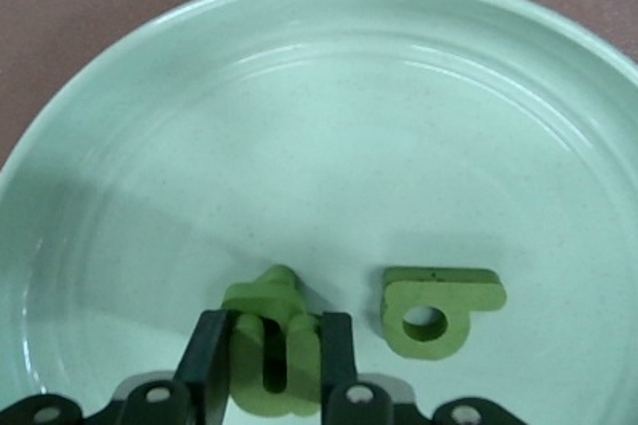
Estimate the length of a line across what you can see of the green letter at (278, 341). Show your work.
Actual span ≈ 2.1 cm
Edges: (230, 346), (318, 338)
Apparent span = √((318 − 230)² + (346 − 338)²) = 88 px
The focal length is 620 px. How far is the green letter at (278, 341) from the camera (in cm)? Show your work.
Depth = focal length × actual span / apparent span = 620 × 2.1 / 88 = 14.8 cm
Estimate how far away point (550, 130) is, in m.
0.157
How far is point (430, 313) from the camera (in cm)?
17.0
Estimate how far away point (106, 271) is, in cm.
17.1
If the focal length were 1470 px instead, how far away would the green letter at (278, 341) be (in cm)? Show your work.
Depth = focal length × actual span / apparent span = 1470 × 2.1 / 88 = 35.1 cm
